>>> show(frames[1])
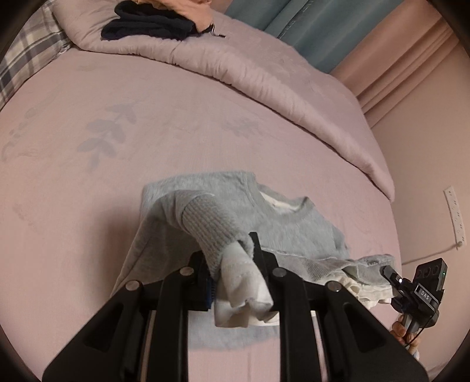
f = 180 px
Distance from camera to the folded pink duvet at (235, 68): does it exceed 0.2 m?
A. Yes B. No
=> A
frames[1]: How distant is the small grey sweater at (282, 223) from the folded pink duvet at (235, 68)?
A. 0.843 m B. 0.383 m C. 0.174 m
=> B
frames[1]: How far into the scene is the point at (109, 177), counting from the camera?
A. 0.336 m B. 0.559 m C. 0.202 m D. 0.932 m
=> C
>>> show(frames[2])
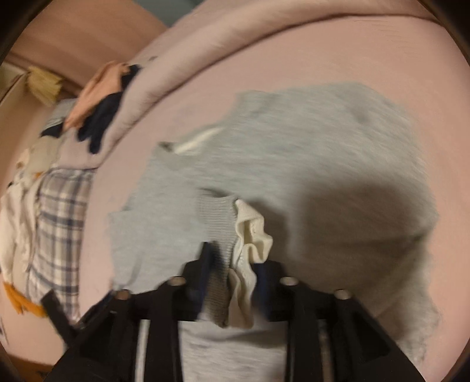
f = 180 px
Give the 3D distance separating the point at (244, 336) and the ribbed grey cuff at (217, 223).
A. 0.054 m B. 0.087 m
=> B
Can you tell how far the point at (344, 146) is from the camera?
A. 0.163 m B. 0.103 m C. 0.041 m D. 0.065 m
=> B
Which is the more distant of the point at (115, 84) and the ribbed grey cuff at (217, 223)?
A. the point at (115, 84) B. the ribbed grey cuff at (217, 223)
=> A
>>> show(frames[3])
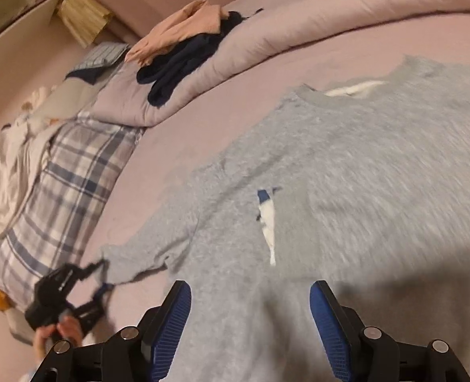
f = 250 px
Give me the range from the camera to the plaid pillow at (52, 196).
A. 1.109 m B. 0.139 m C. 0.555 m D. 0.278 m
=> C
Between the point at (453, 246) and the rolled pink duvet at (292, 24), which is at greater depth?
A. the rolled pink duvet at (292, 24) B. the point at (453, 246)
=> A
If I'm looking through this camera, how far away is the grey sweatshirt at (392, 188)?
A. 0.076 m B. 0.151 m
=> B
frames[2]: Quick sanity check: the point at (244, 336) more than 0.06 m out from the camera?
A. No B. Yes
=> B
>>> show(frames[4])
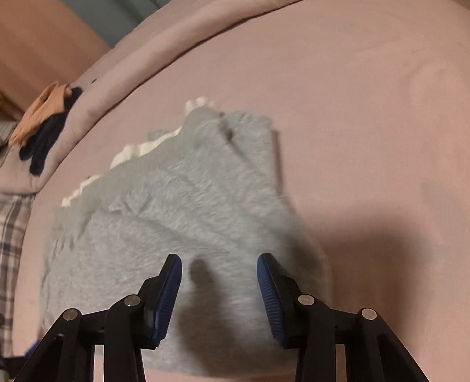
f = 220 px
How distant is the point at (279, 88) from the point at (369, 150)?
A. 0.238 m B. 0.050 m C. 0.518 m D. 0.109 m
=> D
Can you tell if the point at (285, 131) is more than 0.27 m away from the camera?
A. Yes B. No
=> B
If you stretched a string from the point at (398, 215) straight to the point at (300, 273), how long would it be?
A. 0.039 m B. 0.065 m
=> B
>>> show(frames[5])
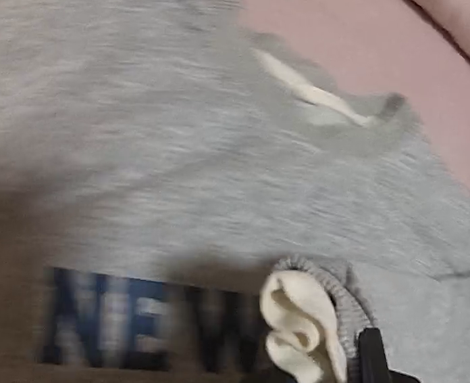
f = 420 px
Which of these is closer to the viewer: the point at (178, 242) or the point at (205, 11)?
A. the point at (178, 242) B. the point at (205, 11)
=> A
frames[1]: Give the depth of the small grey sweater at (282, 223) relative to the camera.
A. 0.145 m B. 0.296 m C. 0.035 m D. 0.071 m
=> B
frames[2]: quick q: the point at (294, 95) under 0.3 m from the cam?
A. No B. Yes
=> B
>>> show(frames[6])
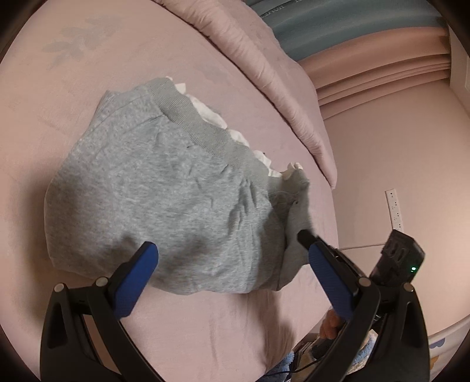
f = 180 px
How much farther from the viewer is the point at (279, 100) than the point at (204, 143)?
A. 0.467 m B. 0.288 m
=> B
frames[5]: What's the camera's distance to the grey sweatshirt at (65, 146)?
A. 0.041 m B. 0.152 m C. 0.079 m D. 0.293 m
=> B
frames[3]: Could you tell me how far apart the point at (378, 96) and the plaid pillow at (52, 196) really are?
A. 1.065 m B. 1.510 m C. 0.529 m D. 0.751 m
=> D
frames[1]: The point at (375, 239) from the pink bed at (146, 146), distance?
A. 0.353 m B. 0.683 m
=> B
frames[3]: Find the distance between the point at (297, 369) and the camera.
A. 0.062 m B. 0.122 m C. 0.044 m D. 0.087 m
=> B
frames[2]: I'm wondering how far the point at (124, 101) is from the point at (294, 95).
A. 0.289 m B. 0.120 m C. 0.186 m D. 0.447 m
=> D
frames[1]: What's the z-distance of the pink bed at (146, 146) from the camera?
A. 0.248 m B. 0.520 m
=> A
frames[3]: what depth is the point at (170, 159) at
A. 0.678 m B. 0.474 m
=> B
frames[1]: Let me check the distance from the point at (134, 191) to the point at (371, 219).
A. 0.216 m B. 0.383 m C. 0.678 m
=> C
